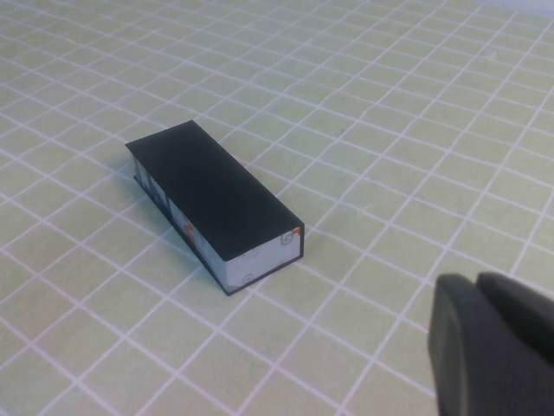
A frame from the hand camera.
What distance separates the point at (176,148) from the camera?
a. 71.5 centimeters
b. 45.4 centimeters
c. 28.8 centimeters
b. 45.4 centimeters
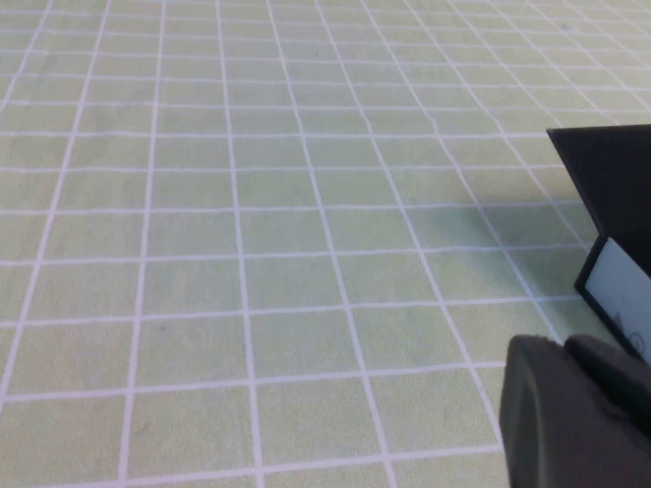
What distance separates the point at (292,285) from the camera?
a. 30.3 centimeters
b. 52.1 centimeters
a. 30.3 centimeters
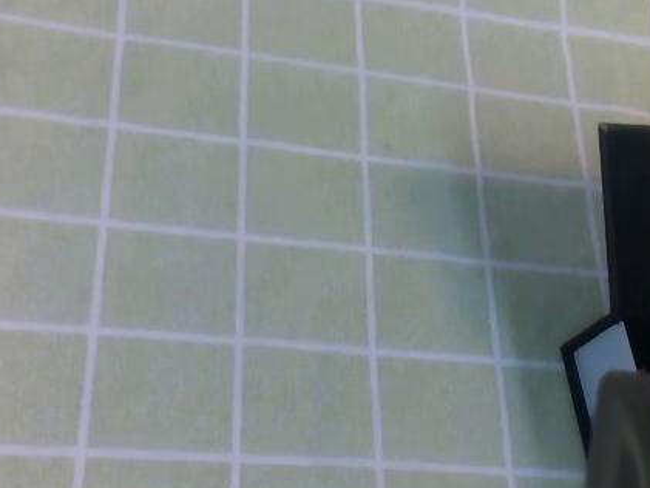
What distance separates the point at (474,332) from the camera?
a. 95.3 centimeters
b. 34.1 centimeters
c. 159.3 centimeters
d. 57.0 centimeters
b. 34.1 centimeters
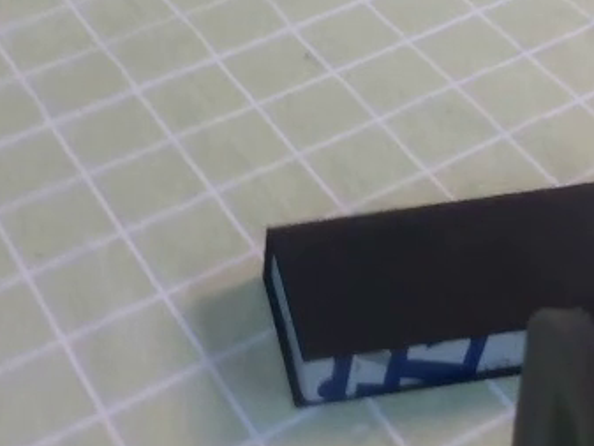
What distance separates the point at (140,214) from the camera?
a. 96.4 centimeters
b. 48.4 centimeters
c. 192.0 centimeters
b. 48.4 centimeters
